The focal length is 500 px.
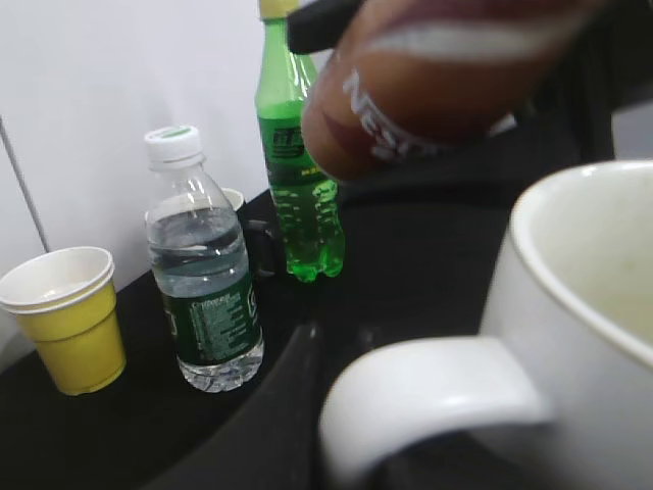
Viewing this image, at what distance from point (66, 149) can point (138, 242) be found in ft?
0.367

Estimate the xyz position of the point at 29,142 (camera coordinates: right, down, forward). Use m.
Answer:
(-0.226, -0.065, 0.385)

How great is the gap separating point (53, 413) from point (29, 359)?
0.076 meters

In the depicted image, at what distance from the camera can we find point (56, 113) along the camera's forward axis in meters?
0.403

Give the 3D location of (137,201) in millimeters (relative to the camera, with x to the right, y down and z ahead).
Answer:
(-181, -25, 481)

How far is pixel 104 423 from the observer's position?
1.060ft

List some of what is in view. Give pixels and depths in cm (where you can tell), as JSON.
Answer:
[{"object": "green bottle", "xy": [297, 174], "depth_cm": 40.9}, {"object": "clear water bottle", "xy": [201, 277]}]

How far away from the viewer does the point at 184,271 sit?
0.301m

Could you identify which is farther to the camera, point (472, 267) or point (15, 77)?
point (472, 267)

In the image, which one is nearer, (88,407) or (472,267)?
(88,407)

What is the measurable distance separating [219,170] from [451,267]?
0.951 ft

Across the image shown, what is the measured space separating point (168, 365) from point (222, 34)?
0.376 meters

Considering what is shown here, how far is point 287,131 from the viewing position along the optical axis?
0.393 meters

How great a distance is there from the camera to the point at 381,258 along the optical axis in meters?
0.477

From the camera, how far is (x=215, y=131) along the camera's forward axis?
57.3 cm

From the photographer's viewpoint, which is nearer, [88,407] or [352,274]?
[88,407]

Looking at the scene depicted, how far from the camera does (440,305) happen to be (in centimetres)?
40.0

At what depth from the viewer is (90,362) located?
0.344 metres
